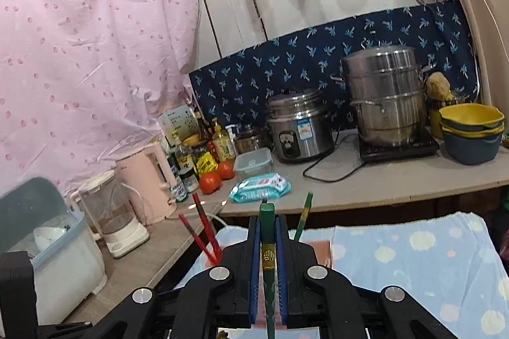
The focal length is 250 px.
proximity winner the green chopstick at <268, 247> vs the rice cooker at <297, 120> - the green chopstick
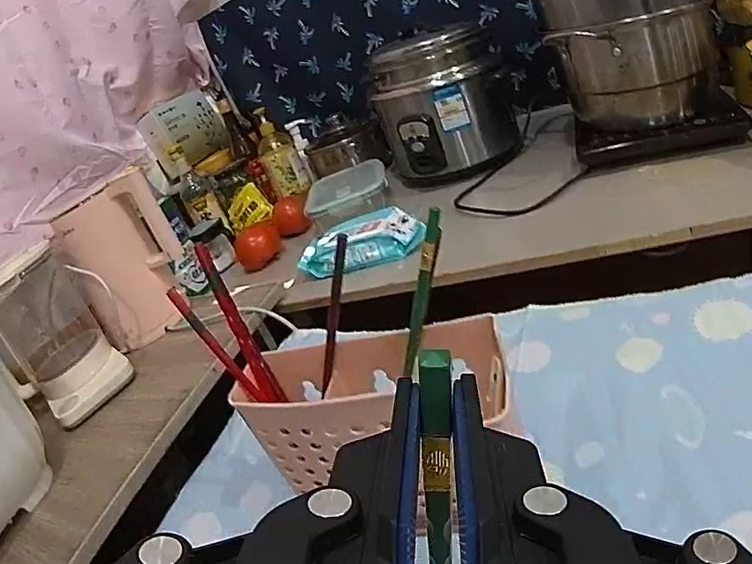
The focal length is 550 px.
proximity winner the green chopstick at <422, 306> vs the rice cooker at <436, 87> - the green chopstick
